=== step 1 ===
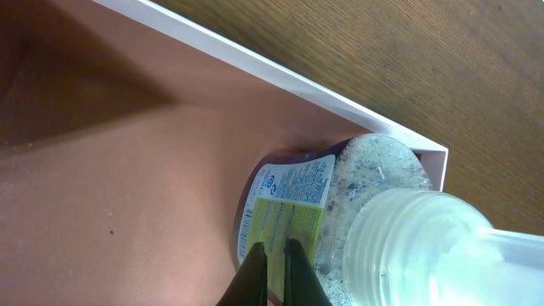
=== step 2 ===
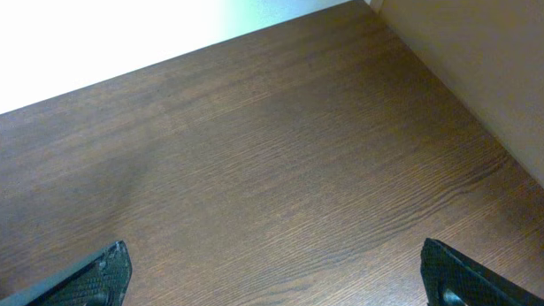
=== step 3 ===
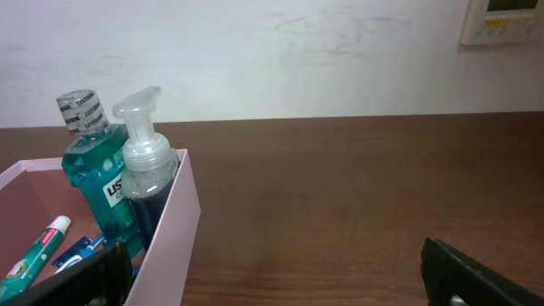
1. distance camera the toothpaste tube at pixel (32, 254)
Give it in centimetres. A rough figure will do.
The distance between the lens and the toothpaste tube at pixel (32, 254) is 29 centimetres.
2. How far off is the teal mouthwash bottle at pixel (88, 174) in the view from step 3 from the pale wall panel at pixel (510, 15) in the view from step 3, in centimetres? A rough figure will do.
From the pale wall panel at pixel (510, 15) in the view from step 3 to the teal mouthwash bottle at pixel (88, 174) in the view from step 3 it is 68 centimetres.
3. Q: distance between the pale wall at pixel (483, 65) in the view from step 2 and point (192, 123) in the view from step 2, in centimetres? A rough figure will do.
Going straight from the pale wall at pixel (483, 65) in the view from step 2 to point (192, 123) in the view from step 2 covers 46 centimetres.
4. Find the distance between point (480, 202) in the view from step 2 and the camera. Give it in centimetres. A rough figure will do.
Point (480, 202) in the view from step 2 sits 40 centimetres from the camera.
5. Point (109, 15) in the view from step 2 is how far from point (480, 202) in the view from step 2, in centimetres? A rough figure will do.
The straight-line distance between point (480, 202) in the view from step 2 and point (109, 15) in the view from step 2 is 58 centimetres.
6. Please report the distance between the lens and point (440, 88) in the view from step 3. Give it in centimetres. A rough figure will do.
Point (440, 88) in the view from step 3 lies at roughly 58 centimetres from the camera.
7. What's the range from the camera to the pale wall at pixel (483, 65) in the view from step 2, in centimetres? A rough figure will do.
The pale wall at pixel (483, 65) in the view from step 2 has a depth from the camera of 44 centimetres.
